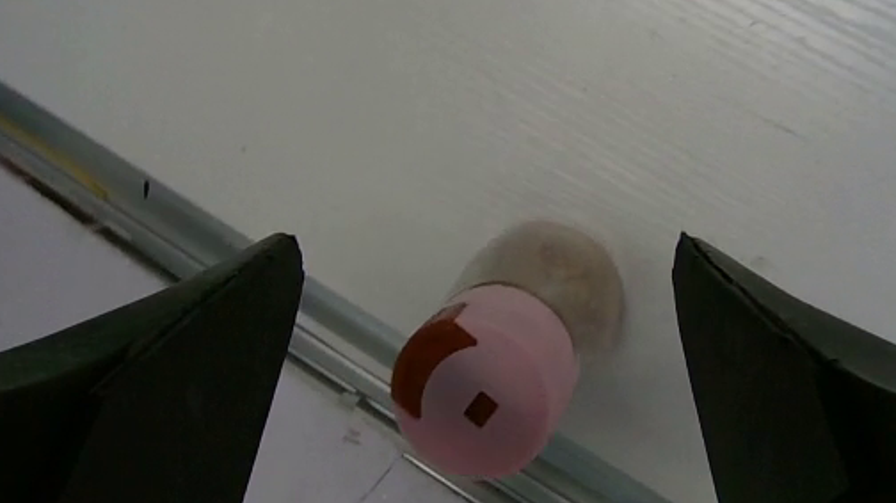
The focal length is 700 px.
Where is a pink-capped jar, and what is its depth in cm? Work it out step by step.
Location: (486, 375)
Endpoints: (445, 305), (571, 391)
Apparent size = sqrt((571 - 445)**2 + (391 - 305)**2) = 153 px
True size ~ 4.4 cm
Distance from the camera = focal length * true size / apparent size = 700 * 4.4 / 153 = 20.1 cm
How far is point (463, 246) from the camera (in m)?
0.298
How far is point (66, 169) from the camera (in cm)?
34.2
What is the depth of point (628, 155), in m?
0.277
